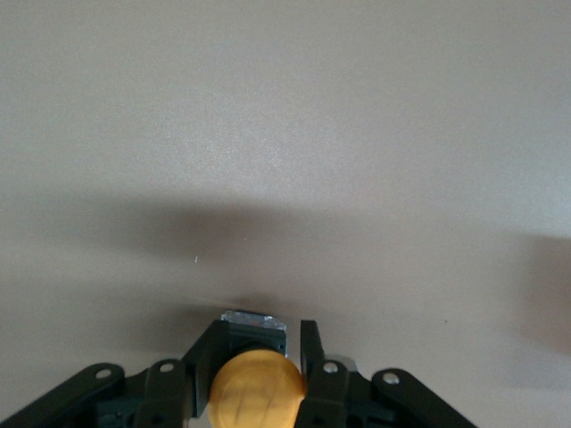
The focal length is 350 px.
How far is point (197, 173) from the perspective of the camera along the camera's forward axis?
203 mm

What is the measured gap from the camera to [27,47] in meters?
0.185

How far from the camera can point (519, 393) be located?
0.805 feet

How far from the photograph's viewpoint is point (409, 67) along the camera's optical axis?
216 mm

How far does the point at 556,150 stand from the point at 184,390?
0.272 meters

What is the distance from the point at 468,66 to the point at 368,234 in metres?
0.128

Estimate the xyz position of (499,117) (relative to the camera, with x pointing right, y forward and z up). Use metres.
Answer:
(0.141, 0.228, 0.065)

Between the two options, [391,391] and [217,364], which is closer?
[391,391]

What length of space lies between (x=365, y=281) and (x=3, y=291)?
0.212 meters

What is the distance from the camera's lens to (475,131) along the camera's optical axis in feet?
0.742

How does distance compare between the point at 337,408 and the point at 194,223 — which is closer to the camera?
the point at 337,408

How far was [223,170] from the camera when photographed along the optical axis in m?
0.205

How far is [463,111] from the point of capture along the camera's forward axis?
0.224 metres

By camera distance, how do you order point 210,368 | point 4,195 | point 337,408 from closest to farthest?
point 337,408 → point 210,368 → point 4,195

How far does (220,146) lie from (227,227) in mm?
48

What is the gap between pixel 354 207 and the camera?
218 mm

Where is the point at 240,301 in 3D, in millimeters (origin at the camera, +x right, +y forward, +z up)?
(-29, 212, -53)
